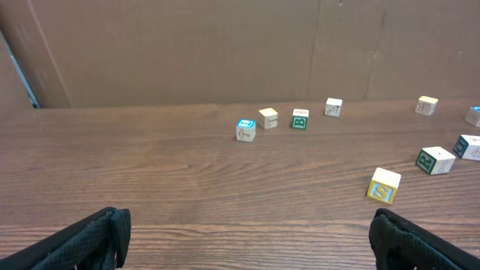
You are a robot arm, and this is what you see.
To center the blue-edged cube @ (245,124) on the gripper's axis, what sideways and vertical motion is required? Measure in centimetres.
In the end effector's frame, pointing the fingers straight at the blue-edged cube @ (245,124) calls for a shift of 0.8 cm to the right and 10.9 cm down.

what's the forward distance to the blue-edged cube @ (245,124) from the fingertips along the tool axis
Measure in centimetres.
Along the gripper's pointing direction, the blue-edged cube @ (245,124) lies ahead of the fingertips by 34.5 cm.

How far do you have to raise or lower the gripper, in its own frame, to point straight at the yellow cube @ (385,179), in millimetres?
The TCP, moving up or down in the end effector's frame to center on the yellow cube @ (385,179), needs to go 117 mm down.

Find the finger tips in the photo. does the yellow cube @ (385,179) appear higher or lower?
The yellow cube @ (385,179) is higher in the photo.

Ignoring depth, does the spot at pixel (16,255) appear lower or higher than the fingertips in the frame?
In the frame, the spot at pixel (16,255) appears lower than the fingertips.

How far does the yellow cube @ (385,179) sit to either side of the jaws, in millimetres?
The left/right gap between the gripper fingers and the yellow cube @ (385,179) measures 188 mm to the right.

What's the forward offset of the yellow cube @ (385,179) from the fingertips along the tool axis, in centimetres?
The forward distance from the fingertips along the gripper's axis to the yellow cube @ (385,179) is 18.7 cm.

